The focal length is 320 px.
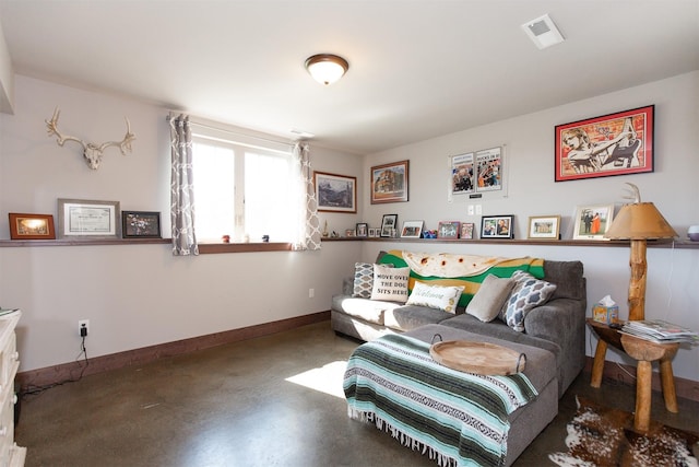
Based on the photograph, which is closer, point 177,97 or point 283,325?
point 177,97

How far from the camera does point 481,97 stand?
298 cm

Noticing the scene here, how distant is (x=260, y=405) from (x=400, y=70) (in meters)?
2.70

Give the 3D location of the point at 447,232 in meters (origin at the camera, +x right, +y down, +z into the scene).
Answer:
(1.22, -0.01, 4.04)

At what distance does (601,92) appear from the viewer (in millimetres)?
2871

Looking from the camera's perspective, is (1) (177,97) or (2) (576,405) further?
(1) (177,97)

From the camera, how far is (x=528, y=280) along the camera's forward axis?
2.76m

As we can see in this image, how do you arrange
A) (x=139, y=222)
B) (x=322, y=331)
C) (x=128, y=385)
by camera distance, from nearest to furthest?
(x=128, y=385), (x=139, y=222), (x=322, y=331)

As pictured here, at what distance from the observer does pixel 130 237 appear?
302 centimetres

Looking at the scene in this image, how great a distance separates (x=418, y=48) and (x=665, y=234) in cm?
210

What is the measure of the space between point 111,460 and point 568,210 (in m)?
3.97

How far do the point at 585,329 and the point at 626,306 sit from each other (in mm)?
367

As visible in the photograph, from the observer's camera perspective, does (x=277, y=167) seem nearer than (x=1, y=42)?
No

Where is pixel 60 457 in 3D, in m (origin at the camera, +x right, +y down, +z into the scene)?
(-1.60, 1.24, 1.78)

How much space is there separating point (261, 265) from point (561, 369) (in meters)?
3.11

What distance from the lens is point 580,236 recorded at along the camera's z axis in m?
2.99

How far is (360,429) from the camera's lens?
6.70ft

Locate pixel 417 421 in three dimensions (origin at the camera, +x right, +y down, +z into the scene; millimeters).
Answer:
(380, 1045, 1796)

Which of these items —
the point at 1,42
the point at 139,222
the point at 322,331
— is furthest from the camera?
the point at 322,331

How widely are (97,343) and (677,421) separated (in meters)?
4.43

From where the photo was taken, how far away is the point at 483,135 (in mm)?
3738

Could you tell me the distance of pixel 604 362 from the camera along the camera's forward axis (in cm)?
274

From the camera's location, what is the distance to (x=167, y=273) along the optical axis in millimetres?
3240
